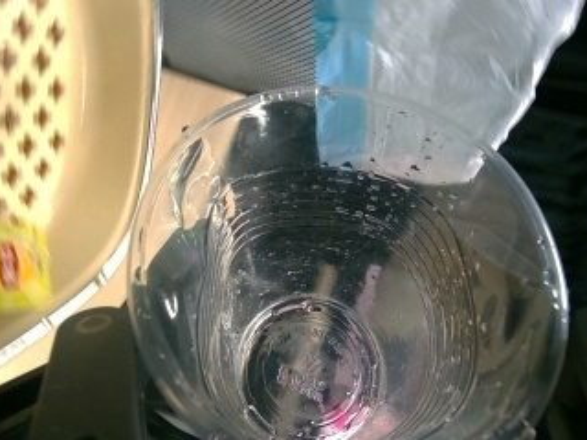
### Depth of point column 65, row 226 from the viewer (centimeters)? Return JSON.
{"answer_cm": 15.0}

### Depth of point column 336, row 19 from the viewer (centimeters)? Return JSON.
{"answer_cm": 16.4}

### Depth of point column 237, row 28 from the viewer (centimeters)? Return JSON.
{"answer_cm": 24.6}

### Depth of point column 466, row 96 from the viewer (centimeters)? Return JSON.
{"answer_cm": 18.7}

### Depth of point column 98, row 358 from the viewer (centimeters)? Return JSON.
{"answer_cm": 6.2}

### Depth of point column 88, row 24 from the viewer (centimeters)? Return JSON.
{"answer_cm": 13.6}

